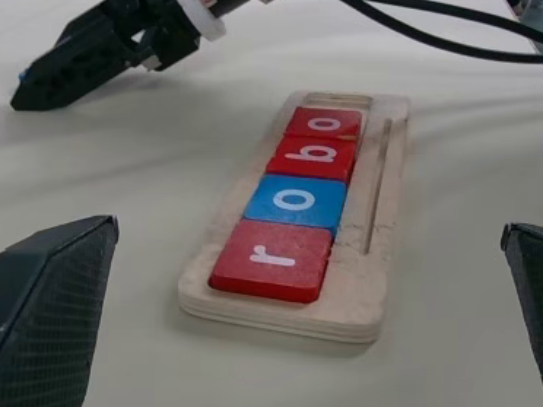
**Which has the larger distance to the camera, pixel (63, 137) or pixel (187, 283)?
1. pixel (187, 283)
2. pixel (63, 137)**
2

**Checking: how far is pixel (117, 167) from my camera right now?
1. 0.244 m
2. 1.046 m
3. 0.505 m
4. 0.118 m**
1

**Pixel (89, 86) or pixel (332, 320), which one's closer?
1. pixel (89, 86)
2. pixel (332, 320)**
2

**Which of these is closer to the viewer: pixel (177, 269) or pixel (356, 340)?
1. pixel (356, 340)
2. pixel (177, 269)**
1

**Now find how far pixel (356, 340) is from pixel (89, 86).
1. 0.216 m
2. 0.056 m
3. 0.111 m**
1

